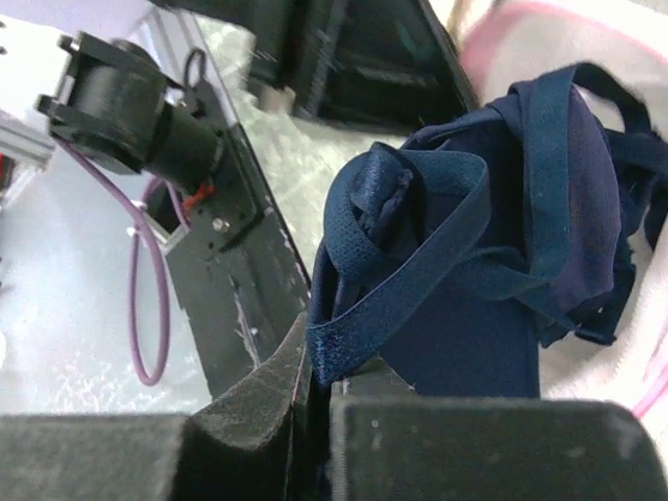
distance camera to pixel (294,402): 8.2 cm
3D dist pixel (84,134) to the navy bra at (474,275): 34.0 cm
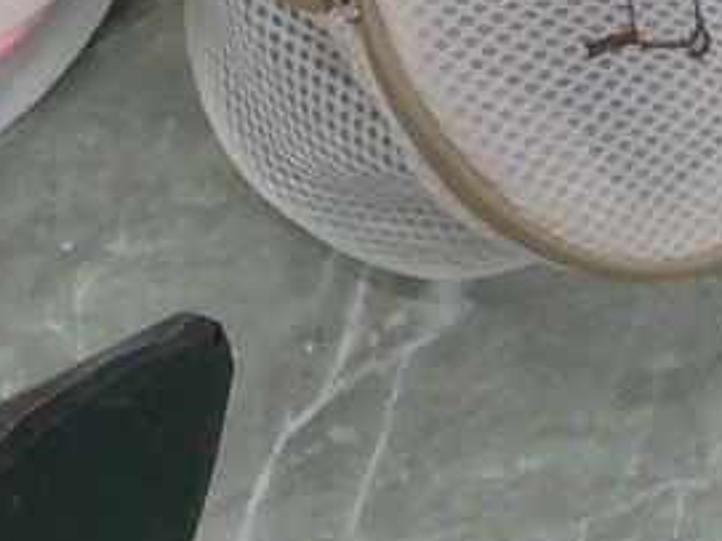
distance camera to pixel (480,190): 27.8 cm
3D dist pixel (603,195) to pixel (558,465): 12.2 cm
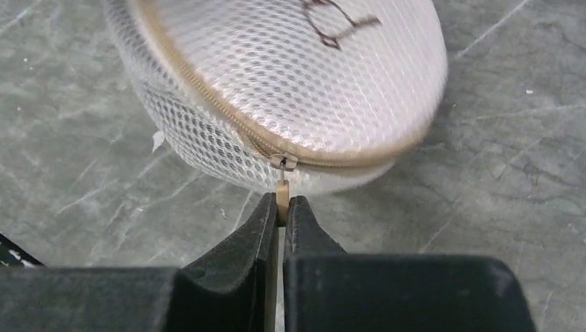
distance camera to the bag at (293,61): 14.6 cm
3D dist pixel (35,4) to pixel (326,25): 30.5 cm
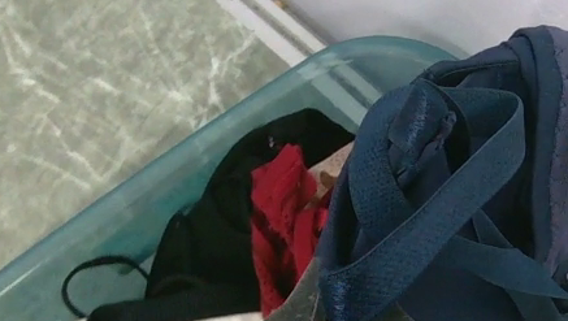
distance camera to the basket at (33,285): 30.8 cm
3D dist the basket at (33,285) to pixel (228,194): 10.9 cm
